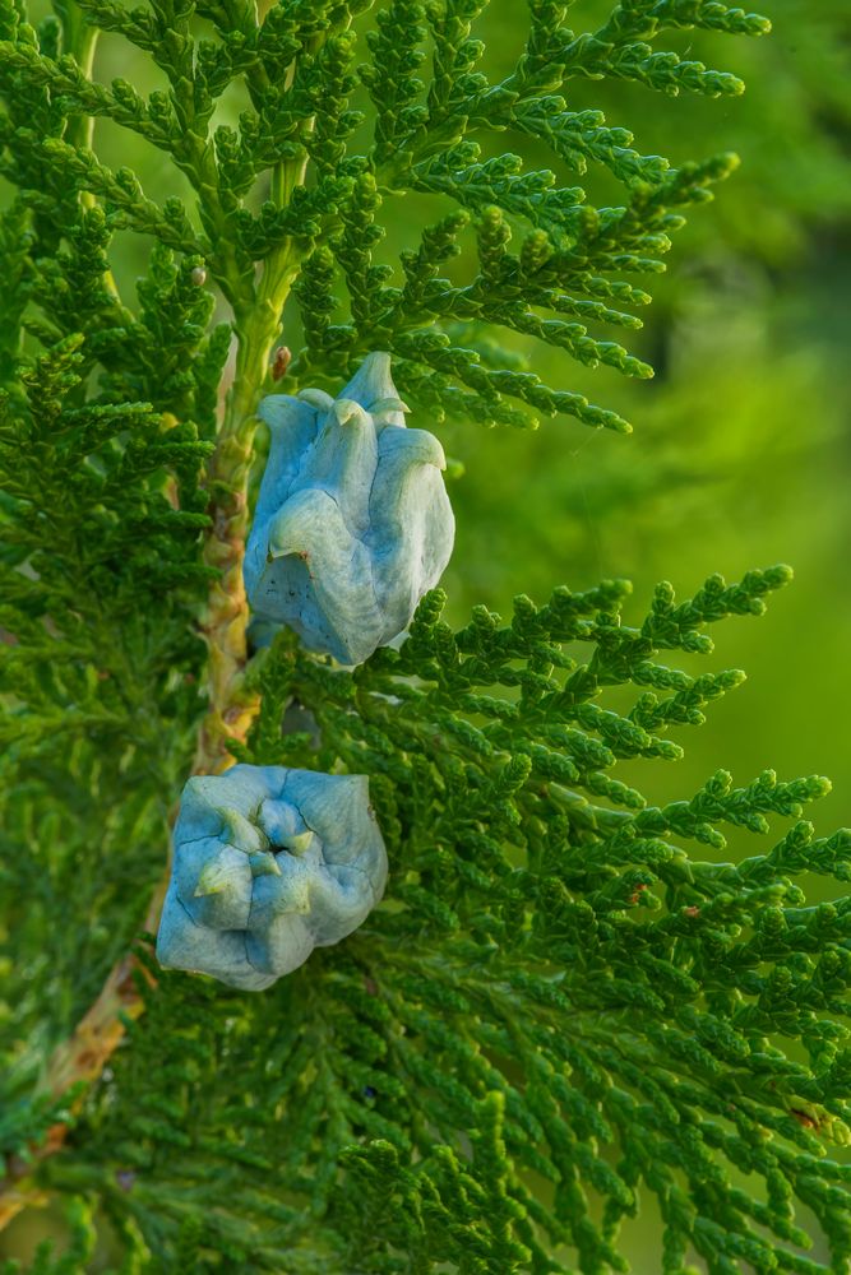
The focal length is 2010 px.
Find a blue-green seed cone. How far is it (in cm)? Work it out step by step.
Location: (347, 517)
Endpoints: (332, 654), (368, 356)
Apparent span = √((368 - 332)² + (654 - 356)²) = 300 px
True span ≈ 1.9 cm
Distance = focal length × true span / apparent span = 2010 × 1.9 / 300 = 12.7 cm
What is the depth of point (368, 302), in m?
0.14
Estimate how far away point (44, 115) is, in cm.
13.9
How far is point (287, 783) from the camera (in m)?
0.13
